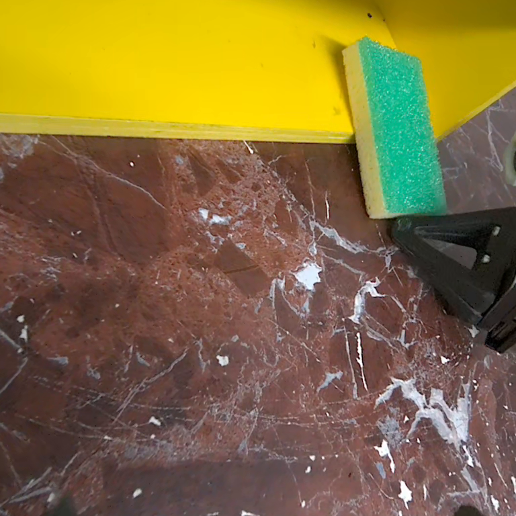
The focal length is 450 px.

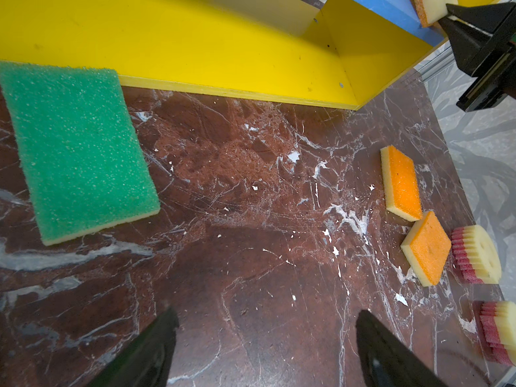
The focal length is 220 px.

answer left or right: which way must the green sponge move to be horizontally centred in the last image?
right
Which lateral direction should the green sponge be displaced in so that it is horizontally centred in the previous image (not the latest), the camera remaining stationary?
left
